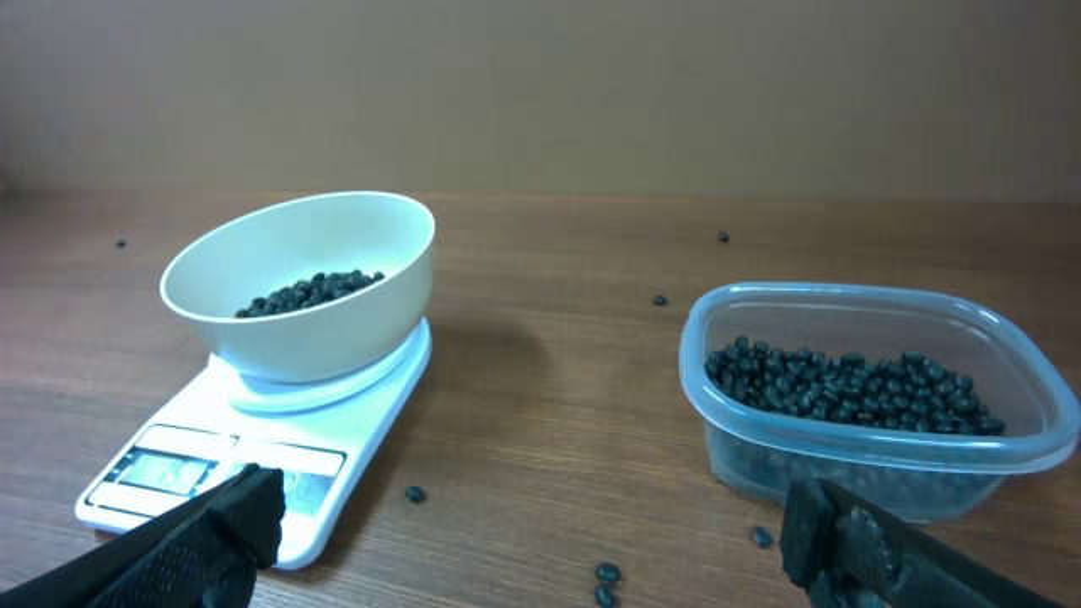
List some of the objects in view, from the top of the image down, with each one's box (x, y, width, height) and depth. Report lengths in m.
white bowl: [160, 191, 276, 192]; 0.403 m
clear plastic container: [681, 282, 400, 240]; 0.237 m
white digital kitchen scale: [74, 319, 357, 250]; 0.317 m
black bean: [976, 417, 29, 19]; 0.257 m
black bean: [595, 562, 27, 24]; 0.259 m

